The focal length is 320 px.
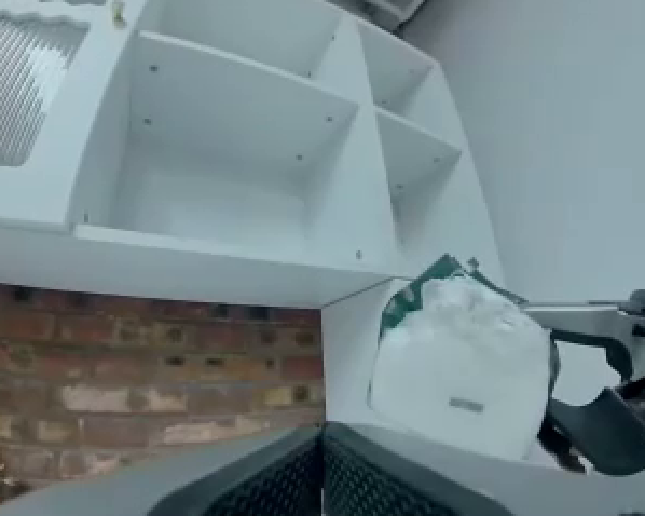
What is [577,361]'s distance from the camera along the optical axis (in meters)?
0.702

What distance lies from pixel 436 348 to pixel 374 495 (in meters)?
0.088

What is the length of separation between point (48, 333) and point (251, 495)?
1.981 ft

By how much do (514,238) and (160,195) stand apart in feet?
3.144

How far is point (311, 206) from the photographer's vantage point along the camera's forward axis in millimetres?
697

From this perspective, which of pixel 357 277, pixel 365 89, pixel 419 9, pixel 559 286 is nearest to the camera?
pixel 357 277

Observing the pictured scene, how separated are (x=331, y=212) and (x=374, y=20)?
4.302 feet

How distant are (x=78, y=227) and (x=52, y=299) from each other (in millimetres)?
323

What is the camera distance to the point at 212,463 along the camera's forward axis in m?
0.076

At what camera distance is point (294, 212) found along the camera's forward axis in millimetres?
711

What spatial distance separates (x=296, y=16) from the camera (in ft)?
2.214

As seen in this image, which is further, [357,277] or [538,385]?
[357,277]

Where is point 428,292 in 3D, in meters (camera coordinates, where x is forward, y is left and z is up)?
(0.161, -0.054, -0.017)

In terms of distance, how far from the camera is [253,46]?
0.734 m

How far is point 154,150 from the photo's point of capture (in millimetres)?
596

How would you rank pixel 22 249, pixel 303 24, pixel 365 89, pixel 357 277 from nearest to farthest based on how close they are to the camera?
1. pixel 22 249
2. pixel 357 277
3. pixel 365 89
4. pixel 303 24

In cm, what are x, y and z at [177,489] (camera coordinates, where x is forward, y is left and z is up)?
(6.3, 3.4, -5.4)

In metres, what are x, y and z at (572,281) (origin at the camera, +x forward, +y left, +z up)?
(0.746, -0.668, -0.060)

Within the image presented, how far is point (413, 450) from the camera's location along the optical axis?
0.282ft

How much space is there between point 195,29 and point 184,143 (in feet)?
1.053

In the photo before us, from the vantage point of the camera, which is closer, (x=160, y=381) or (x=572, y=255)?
(x=160, y=381)

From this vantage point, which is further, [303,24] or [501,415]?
[303,24]

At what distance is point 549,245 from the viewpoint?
817mm
